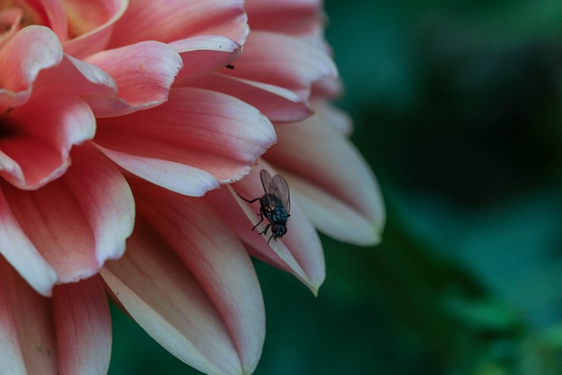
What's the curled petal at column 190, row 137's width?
That'd be about 10 millimeters.
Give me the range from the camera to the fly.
I'd estimate 123 millimeters.
